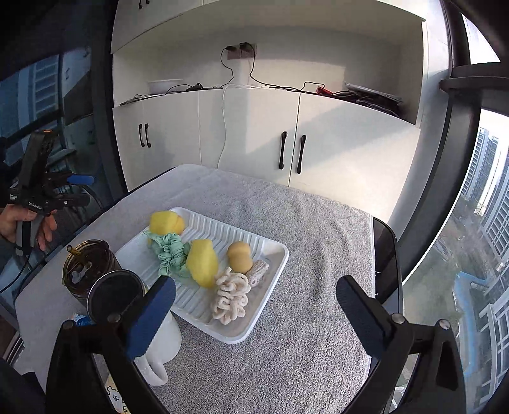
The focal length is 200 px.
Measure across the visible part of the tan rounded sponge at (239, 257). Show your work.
True size ≈ 3.8 cm
Endpoints: (228, 260), (250, 256)
Apparent size = √((250 − 228)² + (260 − 256)²) = 22 px
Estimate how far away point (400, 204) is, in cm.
51.4
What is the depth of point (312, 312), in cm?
26.8
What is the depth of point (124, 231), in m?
0.387
